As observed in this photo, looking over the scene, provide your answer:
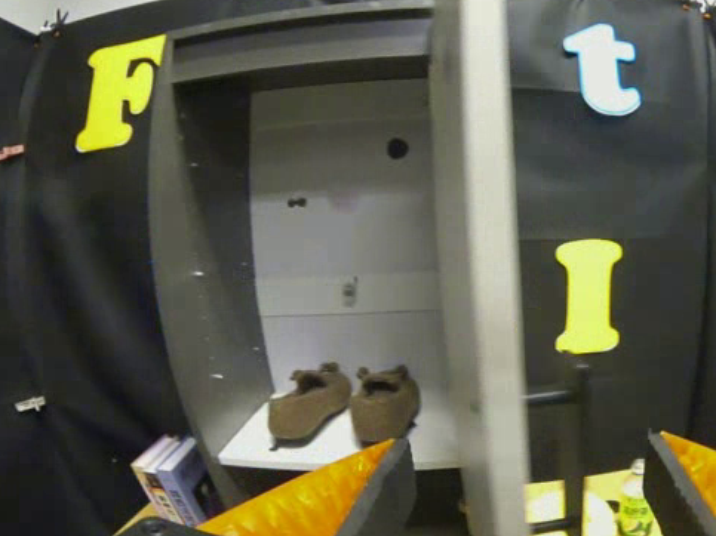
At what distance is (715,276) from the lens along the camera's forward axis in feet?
3.05

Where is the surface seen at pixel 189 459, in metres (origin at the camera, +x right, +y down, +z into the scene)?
(-0.333, 0.380, 0.777)

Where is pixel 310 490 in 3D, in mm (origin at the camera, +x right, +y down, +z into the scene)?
(-18, 68, 120)

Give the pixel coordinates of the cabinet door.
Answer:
[481, 286]

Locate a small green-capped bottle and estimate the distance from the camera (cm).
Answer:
(633, 505), 61.2 cm

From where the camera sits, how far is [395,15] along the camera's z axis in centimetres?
49.8

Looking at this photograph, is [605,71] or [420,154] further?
[605,71]

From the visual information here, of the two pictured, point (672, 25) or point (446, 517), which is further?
point (672, 25)

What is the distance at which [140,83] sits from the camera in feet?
3.30

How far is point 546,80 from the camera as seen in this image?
951 mm

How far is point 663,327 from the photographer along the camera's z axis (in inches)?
38.95

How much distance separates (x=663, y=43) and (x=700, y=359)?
3.112ft

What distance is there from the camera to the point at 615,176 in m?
0.96

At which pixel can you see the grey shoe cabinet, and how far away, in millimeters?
(208, 286), 690 millimeters

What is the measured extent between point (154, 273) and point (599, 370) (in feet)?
3.20

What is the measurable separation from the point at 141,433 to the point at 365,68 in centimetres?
107.7

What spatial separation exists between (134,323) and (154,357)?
10.0 cm

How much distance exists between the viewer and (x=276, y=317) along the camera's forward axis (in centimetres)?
87.0

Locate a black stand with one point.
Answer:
(577, 436)

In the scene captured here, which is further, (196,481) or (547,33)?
(547,33)

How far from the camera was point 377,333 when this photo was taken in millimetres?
844
